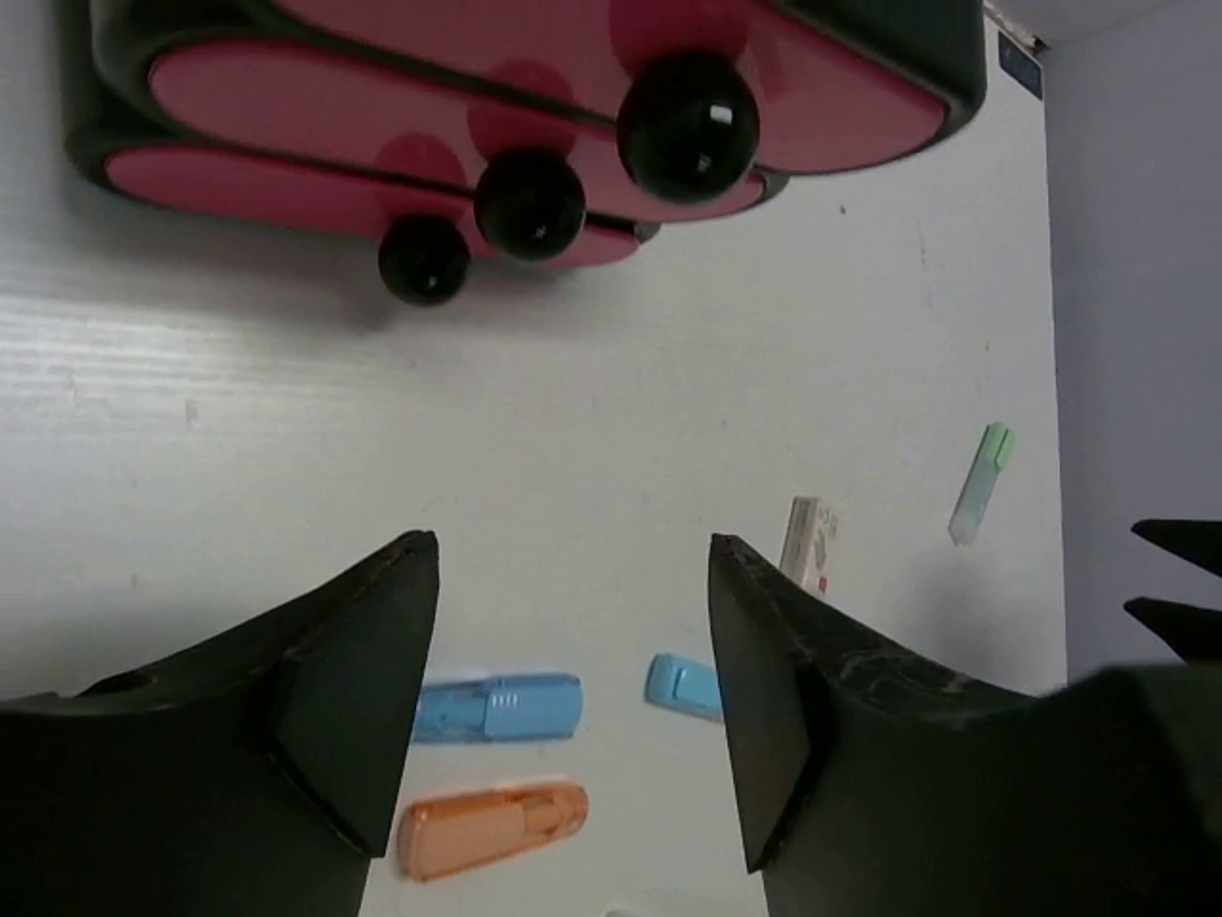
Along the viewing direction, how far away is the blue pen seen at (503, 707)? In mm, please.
291 millimeters
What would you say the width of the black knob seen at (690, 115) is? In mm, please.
29 millimeters
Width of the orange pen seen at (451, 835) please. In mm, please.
26 millimeters
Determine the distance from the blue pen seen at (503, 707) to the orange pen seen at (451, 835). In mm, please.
49 millimeters
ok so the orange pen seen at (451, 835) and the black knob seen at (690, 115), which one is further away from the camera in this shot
The orange pen
